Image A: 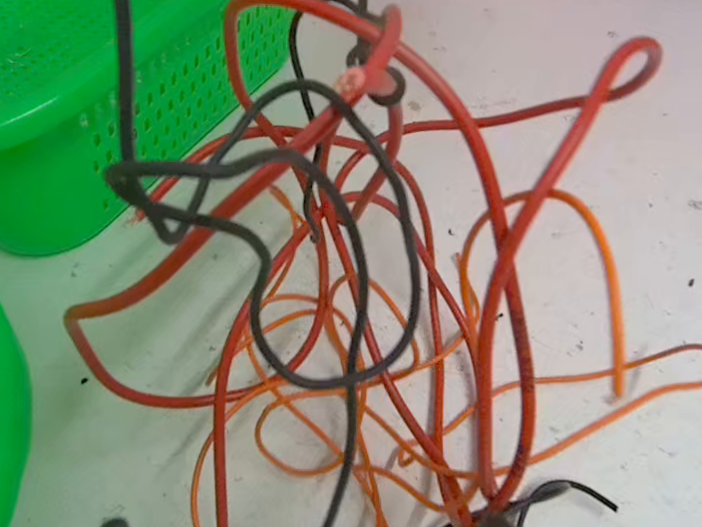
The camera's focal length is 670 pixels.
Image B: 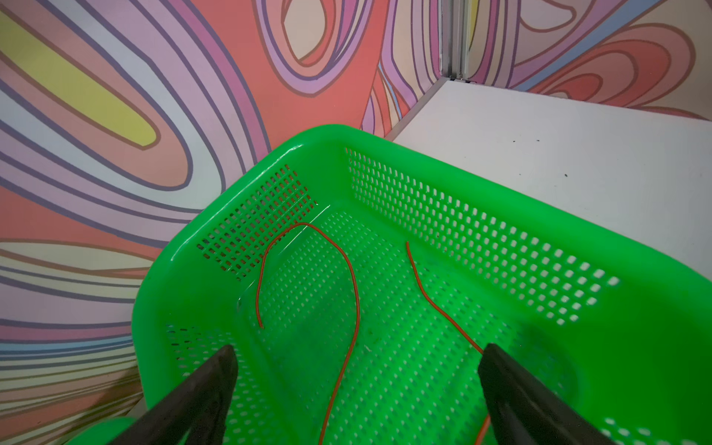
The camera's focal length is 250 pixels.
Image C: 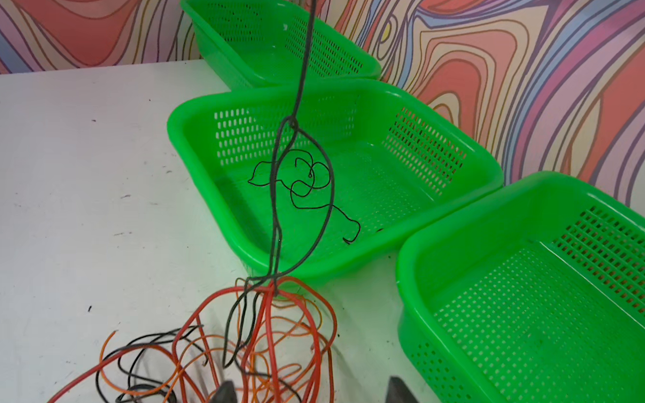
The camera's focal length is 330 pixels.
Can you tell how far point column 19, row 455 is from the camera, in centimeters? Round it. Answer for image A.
14

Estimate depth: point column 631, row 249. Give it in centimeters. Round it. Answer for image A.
29

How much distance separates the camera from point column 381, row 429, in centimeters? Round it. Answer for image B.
20

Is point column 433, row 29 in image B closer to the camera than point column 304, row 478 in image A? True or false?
False

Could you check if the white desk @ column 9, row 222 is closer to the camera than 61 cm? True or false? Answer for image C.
True

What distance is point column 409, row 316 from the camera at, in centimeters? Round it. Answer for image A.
26

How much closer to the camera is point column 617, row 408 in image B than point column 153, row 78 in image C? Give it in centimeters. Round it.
43

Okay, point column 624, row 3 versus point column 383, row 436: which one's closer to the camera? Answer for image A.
point column 383, row 436

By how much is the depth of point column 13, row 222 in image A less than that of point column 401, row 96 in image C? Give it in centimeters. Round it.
27

